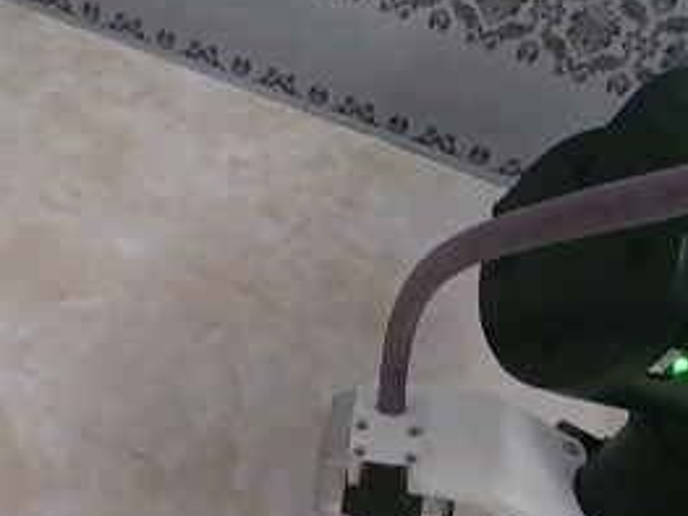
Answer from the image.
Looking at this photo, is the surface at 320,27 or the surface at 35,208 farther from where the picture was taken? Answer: The surface at 320,27 is further away.
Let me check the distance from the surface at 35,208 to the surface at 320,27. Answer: ~29.1 centimetres
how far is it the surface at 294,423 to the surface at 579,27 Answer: Roughly 36.3 centimetres.
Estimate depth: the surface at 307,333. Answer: I'd say 50.4 centimetres.
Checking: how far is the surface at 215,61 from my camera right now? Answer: I'd estimate 76.8 centimetres.
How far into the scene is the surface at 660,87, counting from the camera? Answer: 22.9 centimetres, roughly.
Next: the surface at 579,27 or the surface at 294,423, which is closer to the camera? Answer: The surface at 294,423, it seems.
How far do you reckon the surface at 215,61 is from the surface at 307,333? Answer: approx 32.7 centimetres
